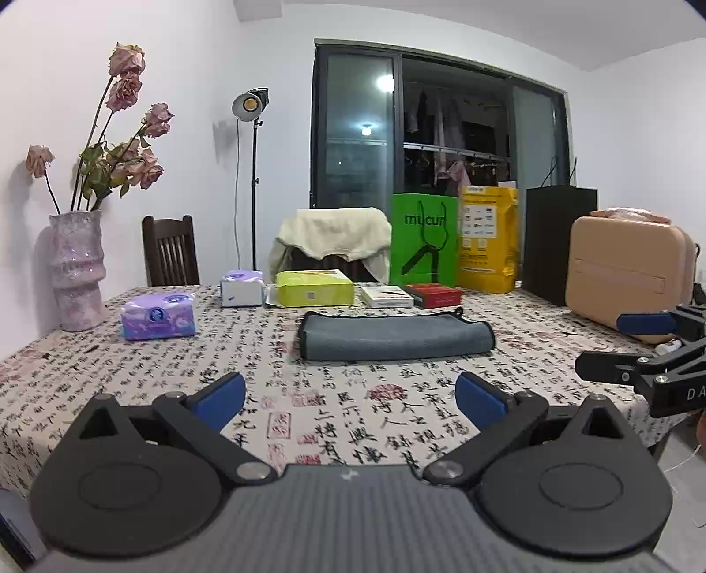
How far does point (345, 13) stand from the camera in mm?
1888

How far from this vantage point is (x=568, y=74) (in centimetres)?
218.8

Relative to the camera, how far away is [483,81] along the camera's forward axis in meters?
2.40

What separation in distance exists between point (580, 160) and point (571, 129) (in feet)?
1.01

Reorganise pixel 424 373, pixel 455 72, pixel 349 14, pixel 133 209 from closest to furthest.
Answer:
pixel 424 373
pixel 133 209
pixel 349 14
pixel 455 72

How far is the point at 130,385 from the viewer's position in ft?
1.12

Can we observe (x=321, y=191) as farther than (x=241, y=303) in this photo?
Yes

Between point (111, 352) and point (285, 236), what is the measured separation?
4.037ft

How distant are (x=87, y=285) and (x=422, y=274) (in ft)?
2.72

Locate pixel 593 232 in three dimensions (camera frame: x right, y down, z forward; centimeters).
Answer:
(53.1, -13.5, 57.1)

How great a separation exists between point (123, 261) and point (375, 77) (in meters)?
2.23

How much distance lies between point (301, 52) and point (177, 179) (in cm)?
151.2

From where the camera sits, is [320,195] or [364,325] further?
[320,195]

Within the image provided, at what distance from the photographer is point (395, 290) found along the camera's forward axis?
814mm

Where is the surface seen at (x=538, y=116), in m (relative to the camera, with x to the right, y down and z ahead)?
(1.742, -1.647, 2.360)

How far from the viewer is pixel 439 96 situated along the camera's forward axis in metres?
3.21

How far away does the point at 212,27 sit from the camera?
4.263ft

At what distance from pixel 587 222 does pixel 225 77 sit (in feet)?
7.13

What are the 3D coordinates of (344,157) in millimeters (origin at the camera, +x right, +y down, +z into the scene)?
(-48, -1011, 2301)

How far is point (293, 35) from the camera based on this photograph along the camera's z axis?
1.89 metres

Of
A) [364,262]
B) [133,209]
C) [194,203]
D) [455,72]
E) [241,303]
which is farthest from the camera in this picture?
[455,72]

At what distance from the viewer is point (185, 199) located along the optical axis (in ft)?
4.46

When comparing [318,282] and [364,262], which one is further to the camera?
[364,262]
